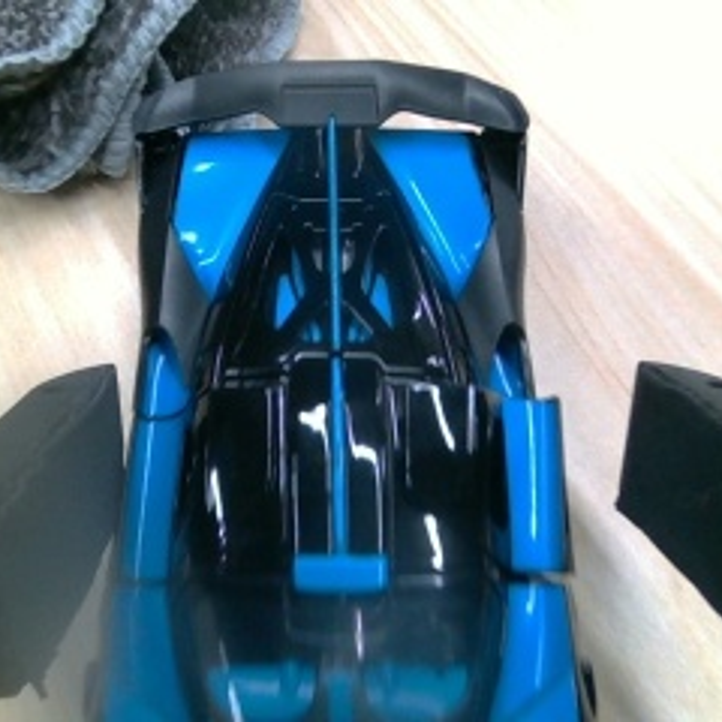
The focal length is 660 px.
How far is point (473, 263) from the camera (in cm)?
8.9
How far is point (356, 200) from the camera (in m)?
0.09
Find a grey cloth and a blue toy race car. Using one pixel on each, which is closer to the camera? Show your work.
Grey cloth: at (31, 70), depth ≈ 12.9 cm
Blue toy race car: at (341, 591), depth ≈ 7.3 cm
Depths: 7.3 < 12.9
Answer: blue toy race car
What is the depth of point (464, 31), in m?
0.17
